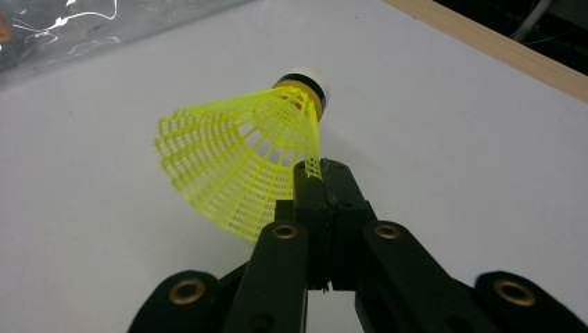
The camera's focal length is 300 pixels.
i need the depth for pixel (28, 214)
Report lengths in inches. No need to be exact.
Estimated at 6in.
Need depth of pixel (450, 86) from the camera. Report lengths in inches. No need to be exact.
That's 9in.
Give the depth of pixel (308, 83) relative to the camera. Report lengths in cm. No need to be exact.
Estimated at 12cm.
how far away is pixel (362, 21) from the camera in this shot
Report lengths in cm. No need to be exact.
The depth is 29cm.
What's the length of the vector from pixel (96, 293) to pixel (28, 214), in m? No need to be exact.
It comes to 0.06m.
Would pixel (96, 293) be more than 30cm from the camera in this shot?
no
